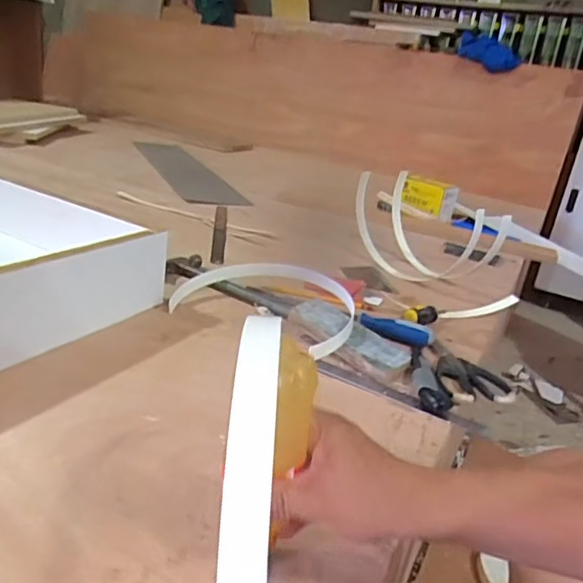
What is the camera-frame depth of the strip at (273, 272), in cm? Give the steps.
Edge pixels: (187, 279), (352, 332)
True size across the line of sight ≈ 26.6 cm
Apparent size = √((352 - 187)² + (332 - 279)²) = 173 px
Focal length ≈ 550 px
Distance from the camera = focal length × true size / apparent size = 550 × 26.6 / 173 = 84.6 cm
